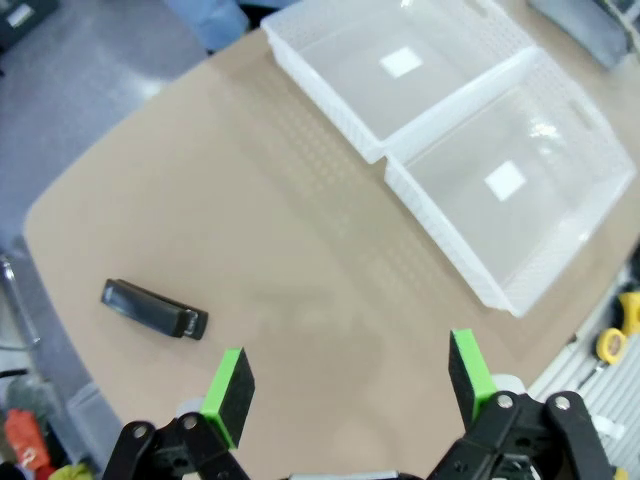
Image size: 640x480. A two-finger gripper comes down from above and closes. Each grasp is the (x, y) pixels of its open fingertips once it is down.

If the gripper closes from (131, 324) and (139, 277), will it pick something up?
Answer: Yes

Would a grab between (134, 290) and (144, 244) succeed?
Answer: No

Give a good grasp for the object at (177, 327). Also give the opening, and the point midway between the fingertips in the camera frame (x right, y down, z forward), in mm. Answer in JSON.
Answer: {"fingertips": [[140, 329], [153, 283]], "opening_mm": 51, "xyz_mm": [-185, 64, 350]}

